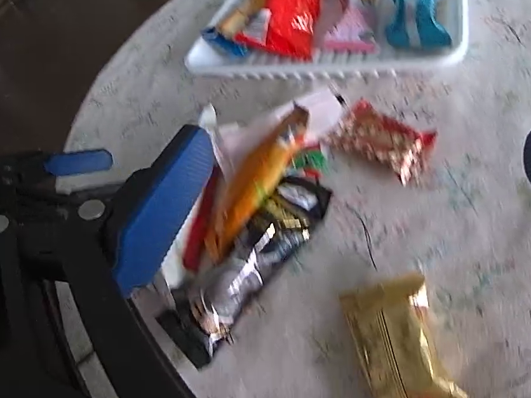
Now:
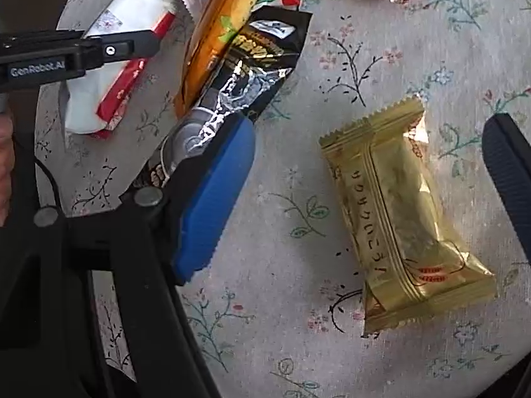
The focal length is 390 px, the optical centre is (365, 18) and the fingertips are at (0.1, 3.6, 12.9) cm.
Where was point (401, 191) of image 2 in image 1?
[405, 342]
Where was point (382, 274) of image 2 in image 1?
out of view
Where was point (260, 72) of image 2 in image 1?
[287, 235]
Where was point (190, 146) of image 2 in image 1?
[228, 293]
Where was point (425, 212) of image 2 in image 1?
[423, 359]
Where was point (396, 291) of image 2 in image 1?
out of view
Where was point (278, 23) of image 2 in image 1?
[302, 190]
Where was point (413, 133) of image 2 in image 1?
[416, 298]
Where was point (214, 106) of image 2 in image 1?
[248, 259]
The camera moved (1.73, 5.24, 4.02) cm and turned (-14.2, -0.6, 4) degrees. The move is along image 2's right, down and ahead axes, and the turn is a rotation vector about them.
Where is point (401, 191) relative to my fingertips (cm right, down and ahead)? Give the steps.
Same point in image 1: (405, 342)
Lens distortion: too large to triangulate
Estimated depth ~ 13.3 cm
Right of the camera ~ 1.3 cm
Down from the camera ~ 6.4 cm
From the fingertips = (right, down, depth) - fingertips = (1.3, 6.4, 13.3) - (0.1, 3.6, 12.9) = (1.2, 2.8, 0.4) cm
Between the fingers? no
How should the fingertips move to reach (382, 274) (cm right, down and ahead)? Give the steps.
Same point in image 1: out of view, so can't triangulate
Estimated depth ~ 11.5 cm
Right of the camera ~ 0.6 cm
Down from the camera ~ 9.0 cm
From the fingertips = (right, down, depth) - fingertips = (0.6, 9.0, 11.5) - (0.1, 3.6, 12.9) = (0.5, 5.4, -1.4) cm
Between the fingers? no
